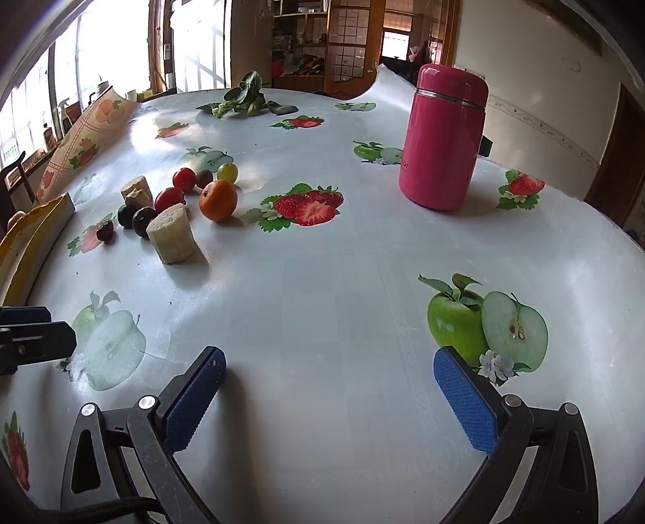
1. Tell me the distance between the camera and the surface at (480, 335). I need it in inches. Use a full sentence.
Measured from the camera, the surface at (480, 335) is 5 inches away.
2. What is the depth value of the surface at (270, 278)? I need it in inches. Use a full sentence.
The estimated depth of the surface at (270, 278) from the camera is 6 inches.
3. I need the depth offset of the surface at (178, 92) relative to the surface at (193, 174), please. I need it in inches. Use a full sentence.
The camera's distance to the surface at (178, 92) is greater than its distance to the surface at (193, 174) by 37 inches.
4. depth of the surface at (346, 383)
I need it in inches. Use a full sentence.
Seen from the camera, the surface at (346, 383) lies at a depth of 4 inches.
5. Checking: how far is the surface at (350, 88) from my camera right now? I need it in inches. Use a full sentence.
Measured from the camera, the surface at (350, 88) is 71 inches away.
6. dist the surface at (178, 92) to the surface at (165, 404)? I need it in inches. Use a full sentence.
Going straight from the surface at (178, 92) to the surface at (165, 404) covers 80 inches.
